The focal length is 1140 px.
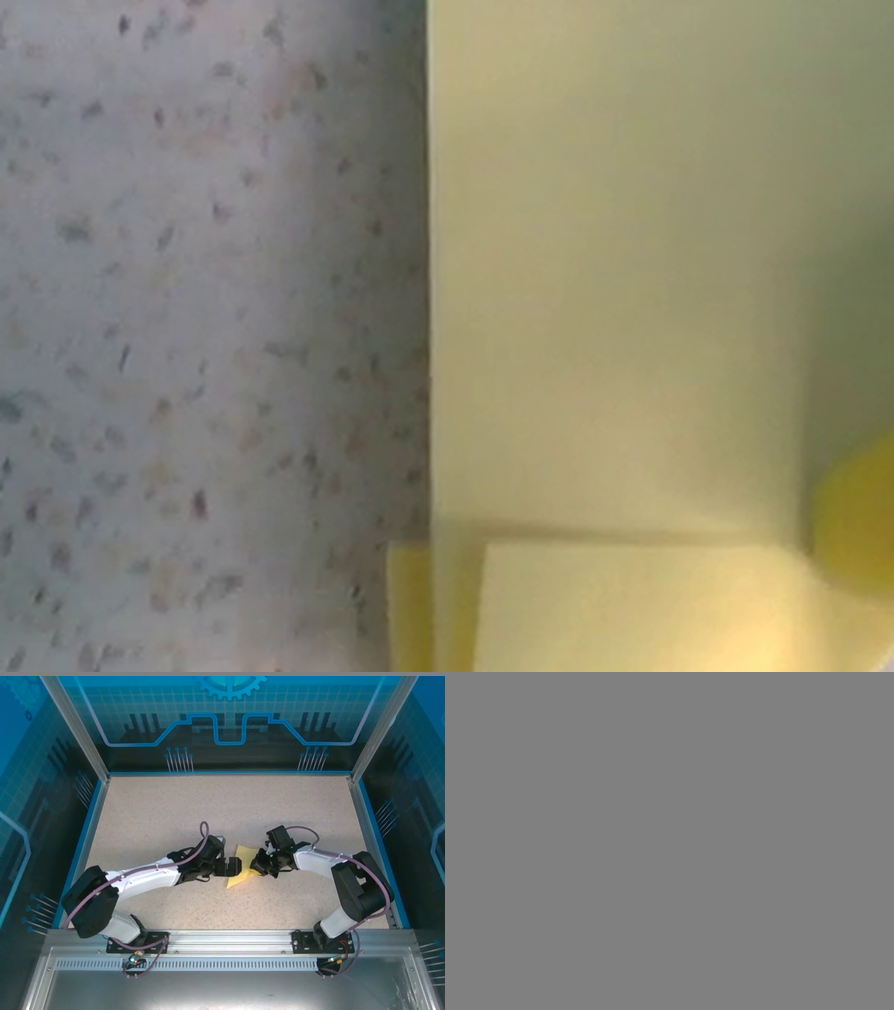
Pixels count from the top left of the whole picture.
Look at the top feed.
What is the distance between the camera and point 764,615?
0.17m

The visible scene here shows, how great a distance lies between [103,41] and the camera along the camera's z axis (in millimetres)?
170

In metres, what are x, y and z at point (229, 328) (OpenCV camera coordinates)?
(-0.032, -0.001, 0.169)

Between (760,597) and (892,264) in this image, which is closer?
(760,597)

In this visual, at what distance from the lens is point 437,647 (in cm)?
15.6

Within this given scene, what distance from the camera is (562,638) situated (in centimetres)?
16.1

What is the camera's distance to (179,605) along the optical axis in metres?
0.16

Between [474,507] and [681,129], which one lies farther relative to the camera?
[681,129]

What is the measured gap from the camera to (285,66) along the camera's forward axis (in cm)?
18.0

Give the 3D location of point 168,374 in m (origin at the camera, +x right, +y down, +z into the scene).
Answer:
(-0.040, 0.006, 0.165)

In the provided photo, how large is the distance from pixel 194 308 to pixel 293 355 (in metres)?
0.02

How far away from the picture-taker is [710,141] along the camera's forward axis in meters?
0.20

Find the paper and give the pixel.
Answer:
(691, 355)

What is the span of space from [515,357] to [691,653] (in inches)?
2.06

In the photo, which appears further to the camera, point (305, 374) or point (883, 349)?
point (883, 349)

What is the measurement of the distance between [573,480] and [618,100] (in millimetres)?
64

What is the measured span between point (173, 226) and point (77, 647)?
0.06 metres

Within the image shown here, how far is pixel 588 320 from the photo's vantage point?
17.9cm
